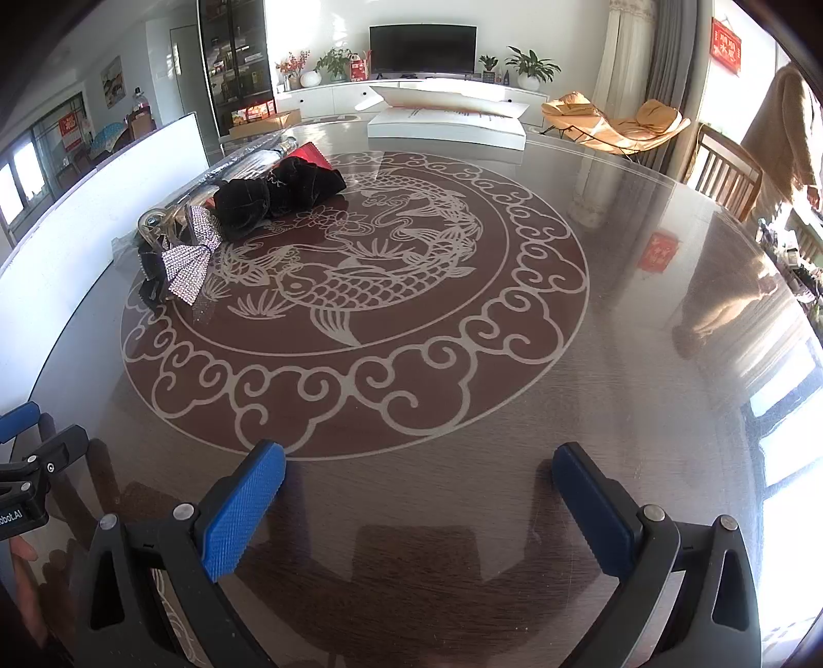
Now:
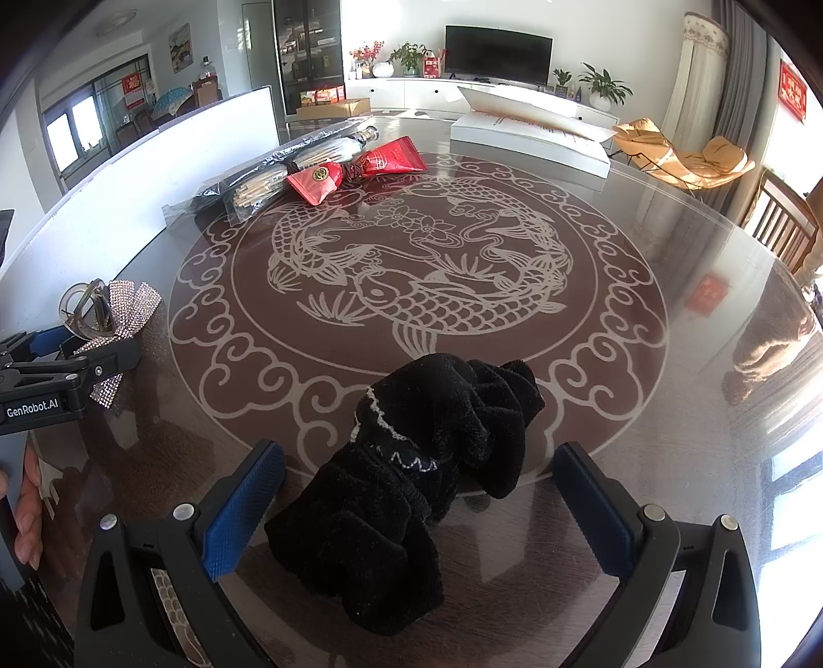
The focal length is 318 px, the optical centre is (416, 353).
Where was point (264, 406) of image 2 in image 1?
[206, 400]
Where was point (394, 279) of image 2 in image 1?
[311, 272]
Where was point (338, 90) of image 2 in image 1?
[268, 105]
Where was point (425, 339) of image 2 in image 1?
[339, 318]
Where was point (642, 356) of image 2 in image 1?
[560, 302]
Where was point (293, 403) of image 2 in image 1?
[230, 392]
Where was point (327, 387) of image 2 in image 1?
[256, 374]
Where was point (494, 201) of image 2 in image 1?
[406, 187]
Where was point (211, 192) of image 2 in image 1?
[151, 221]
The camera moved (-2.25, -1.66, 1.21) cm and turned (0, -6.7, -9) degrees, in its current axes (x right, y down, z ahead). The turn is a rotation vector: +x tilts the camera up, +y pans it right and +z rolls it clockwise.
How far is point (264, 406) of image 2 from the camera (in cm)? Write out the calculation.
In image 1: (206, 400)
Lens distortion: too large to triangulate
Depth ≈ 13.5 cm
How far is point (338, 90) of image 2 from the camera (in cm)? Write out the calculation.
In image 1: (268, 105)
Lens distortion: too large to triangulate
Depth ≈ 223.9 cm
